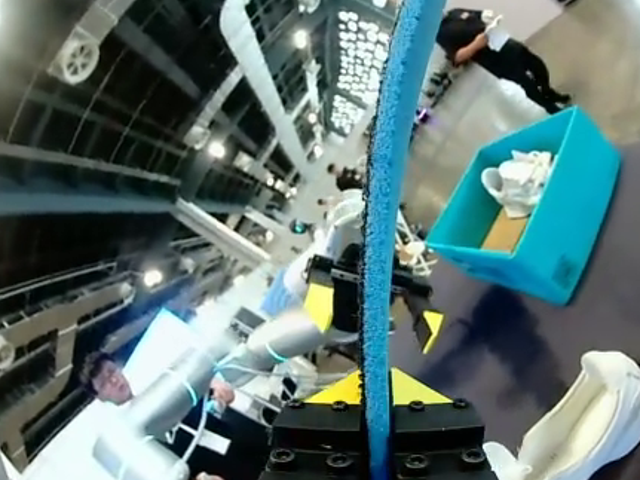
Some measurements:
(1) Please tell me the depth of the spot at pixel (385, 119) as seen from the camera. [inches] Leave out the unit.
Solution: 2.2
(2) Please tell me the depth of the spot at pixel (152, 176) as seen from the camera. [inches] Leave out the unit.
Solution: 207.3
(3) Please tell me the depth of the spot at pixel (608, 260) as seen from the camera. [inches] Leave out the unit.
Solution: 12.2
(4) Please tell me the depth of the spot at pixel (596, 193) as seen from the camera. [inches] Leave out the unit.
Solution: 13.6
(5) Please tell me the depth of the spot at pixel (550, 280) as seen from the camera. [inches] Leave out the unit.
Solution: 13.8
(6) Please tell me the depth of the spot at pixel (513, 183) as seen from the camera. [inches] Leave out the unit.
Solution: 20.3
